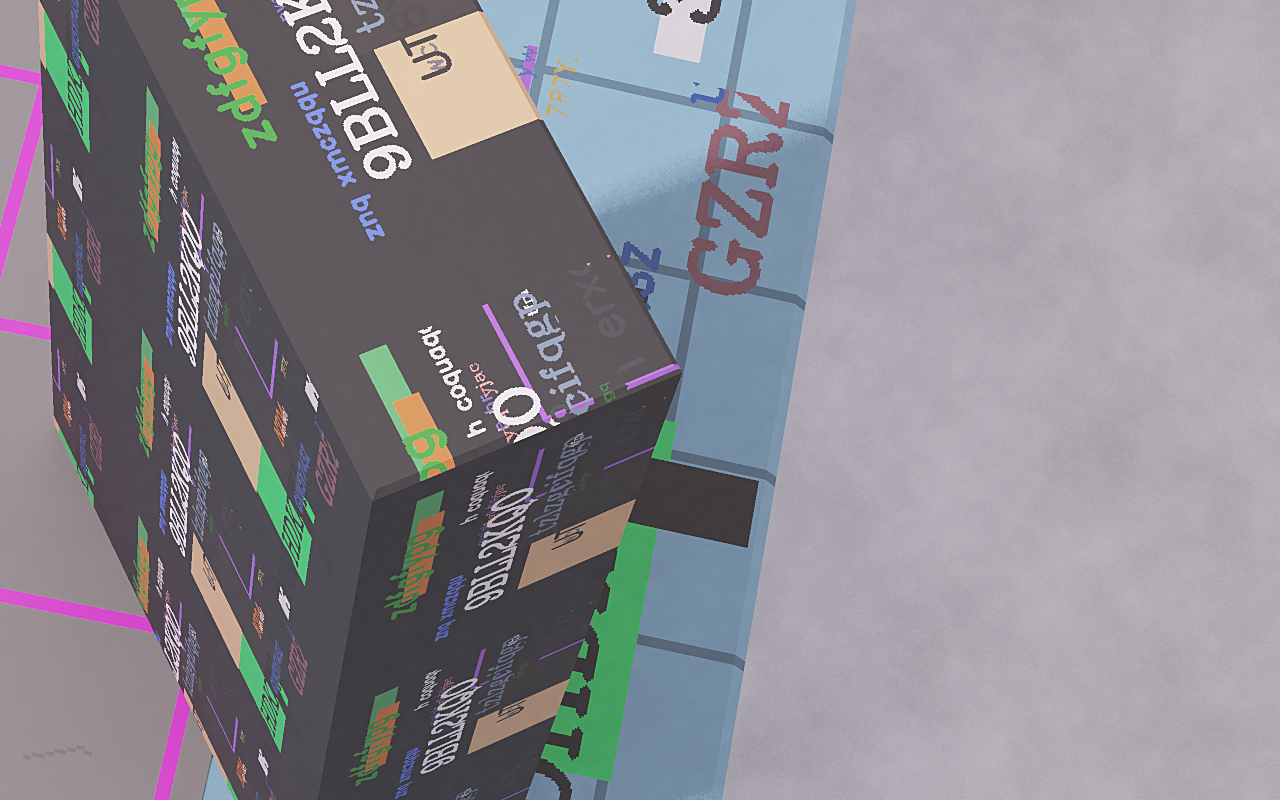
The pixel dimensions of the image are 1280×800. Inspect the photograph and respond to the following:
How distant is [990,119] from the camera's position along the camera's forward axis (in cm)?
131.0

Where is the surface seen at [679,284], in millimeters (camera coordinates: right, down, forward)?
(7, -19, 559)

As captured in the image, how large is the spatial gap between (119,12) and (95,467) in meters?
0.147

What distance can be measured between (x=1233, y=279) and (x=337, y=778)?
900 mm

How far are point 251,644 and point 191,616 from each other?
0.121ft

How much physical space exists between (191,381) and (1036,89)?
0.933 metres

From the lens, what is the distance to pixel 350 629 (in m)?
0.389

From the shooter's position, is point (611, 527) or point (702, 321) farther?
point (702, 321)

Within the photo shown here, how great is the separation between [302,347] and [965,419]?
91.0 cm

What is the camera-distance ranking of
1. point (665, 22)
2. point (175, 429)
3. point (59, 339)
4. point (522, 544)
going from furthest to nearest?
point (665, 22) → point (59, 339) → point (175, 429) → point (522, 544)

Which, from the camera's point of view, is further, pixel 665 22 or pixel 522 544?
pixel 665 22

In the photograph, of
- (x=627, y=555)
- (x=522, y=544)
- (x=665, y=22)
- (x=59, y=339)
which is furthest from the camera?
(x=665, y=22)

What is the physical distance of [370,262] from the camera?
1.196 ft

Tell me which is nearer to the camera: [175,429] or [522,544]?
[522,544]

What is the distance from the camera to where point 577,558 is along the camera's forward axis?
407 mm

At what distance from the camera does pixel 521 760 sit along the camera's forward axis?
48.2 cm

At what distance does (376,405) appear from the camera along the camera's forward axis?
14.08 inches

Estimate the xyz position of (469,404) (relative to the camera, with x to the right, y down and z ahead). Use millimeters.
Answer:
(-18, 0, 359)

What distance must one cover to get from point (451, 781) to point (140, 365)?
76 mm

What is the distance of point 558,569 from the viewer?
0.408m

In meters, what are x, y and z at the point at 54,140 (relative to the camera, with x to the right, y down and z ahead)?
(-0.077, -0.034, 0.440)

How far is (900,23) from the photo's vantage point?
1.323 meters

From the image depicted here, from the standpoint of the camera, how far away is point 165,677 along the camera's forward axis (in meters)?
0.518
